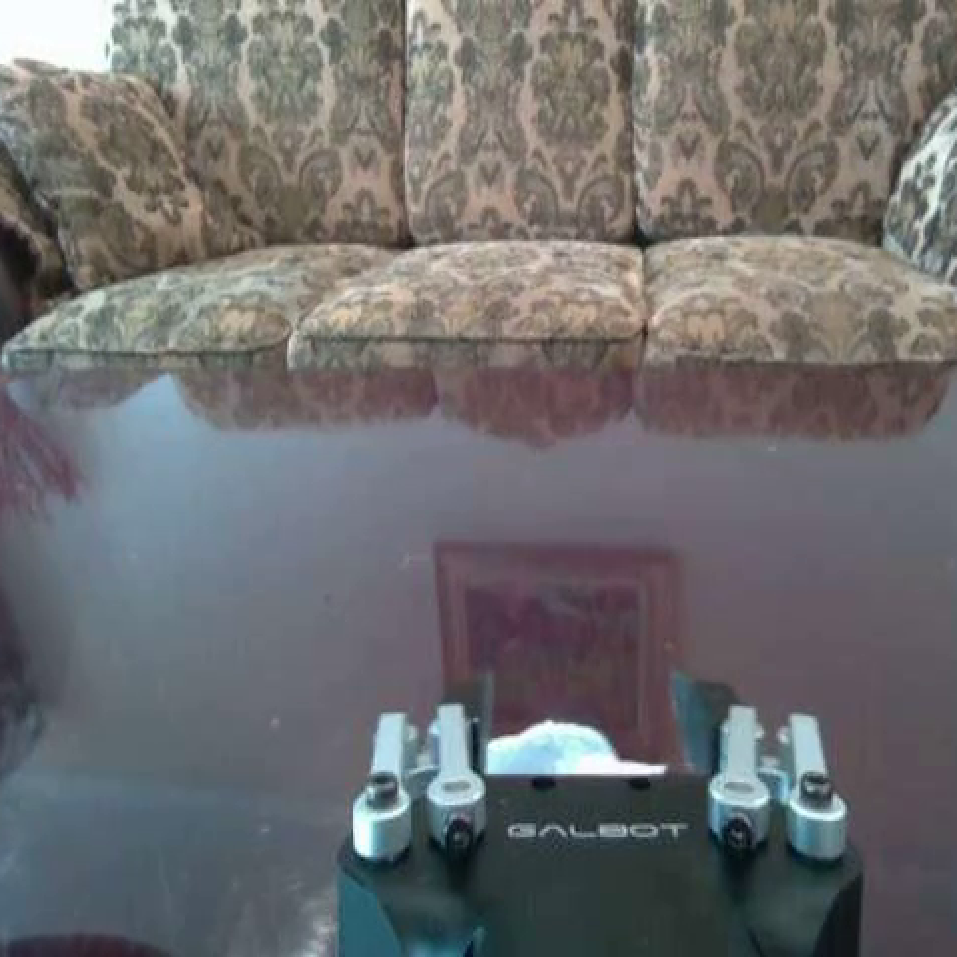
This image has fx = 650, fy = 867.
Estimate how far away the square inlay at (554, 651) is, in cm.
30.7
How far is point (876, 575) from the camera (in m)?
0.346
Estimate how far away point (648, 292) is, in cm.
109.8
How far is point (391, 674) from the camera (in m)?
0.301
